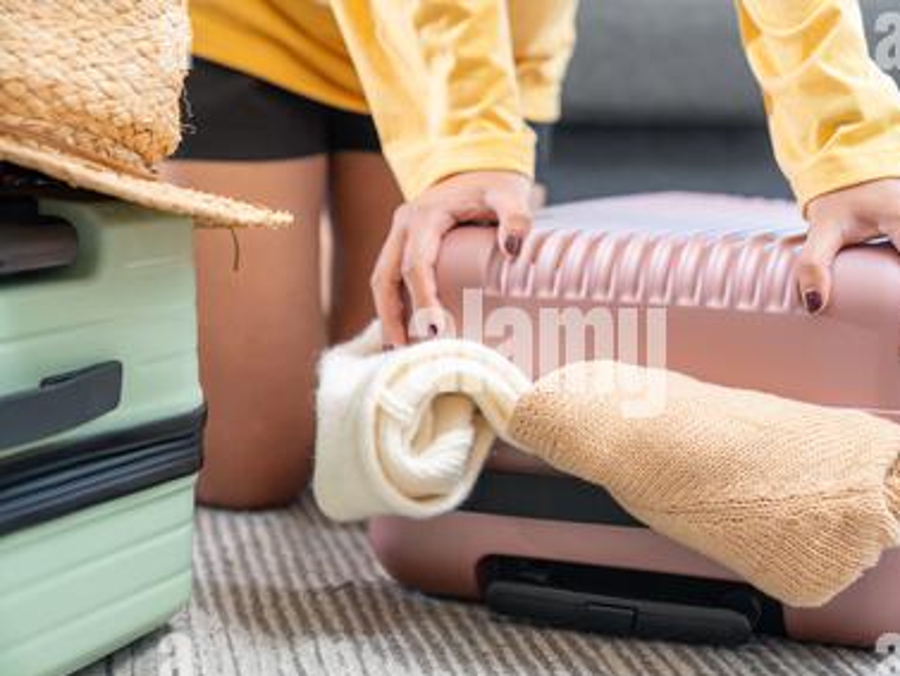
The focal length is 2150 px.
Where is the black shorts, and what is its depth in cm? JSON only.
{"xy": [275, 120], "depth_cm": 174.4}
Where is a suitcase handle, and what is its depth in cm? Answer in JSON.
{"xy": [626, 600], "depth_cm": 141.5}
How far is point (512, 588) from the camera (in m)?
1.436
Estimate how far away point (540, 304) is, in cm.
141.5
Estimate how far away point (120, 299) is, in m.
1.299
